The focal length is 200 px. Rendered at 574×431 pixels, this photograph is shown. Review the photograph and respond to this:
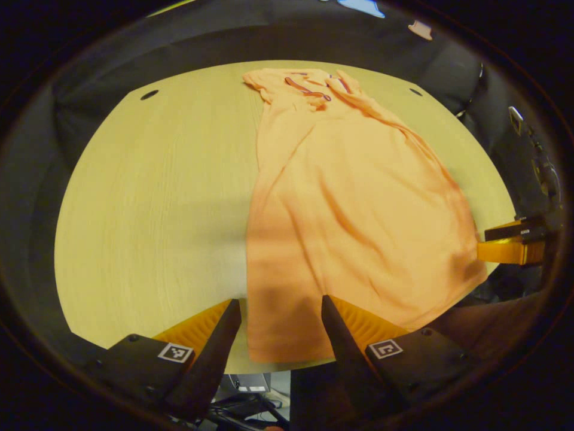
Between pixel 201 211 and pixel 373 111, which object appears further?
pixel 373 111

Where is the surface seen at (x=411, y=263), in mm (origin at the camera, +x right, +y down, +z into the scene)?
(145, 61, 181)

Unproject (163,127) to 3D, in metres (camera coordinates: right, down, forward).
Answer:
(-0.214, -0.179, 0.251)

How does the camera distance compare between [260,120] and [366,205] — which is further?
[260,120]

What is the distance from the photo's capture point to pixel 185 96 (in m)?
0.315

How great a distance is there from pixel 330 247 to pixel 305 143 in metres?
0.157

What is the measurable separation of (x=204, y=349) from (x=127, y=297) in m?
0.150

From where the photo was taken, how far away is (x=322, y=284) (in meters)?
0.164

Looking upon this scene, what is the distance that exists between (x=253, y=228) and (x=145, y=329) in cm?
17.5

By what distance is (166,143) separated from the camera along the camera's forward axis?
0.752ft

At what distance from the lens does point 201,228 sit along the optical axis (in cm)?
17.4

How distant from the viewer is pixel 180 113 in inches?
10.75

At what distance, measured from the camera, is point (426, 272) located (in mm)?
178

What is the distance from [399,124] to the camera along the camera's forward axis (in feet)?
0.948

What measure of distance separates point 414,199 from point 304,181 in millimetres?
156

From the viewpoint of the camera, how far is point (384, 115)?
292mm

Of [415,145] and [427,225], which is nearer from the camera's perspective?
[427,225]

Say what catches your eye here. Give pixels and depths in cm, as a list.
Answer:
- pale wooden tabletop [152, 197]: 18.7 cm
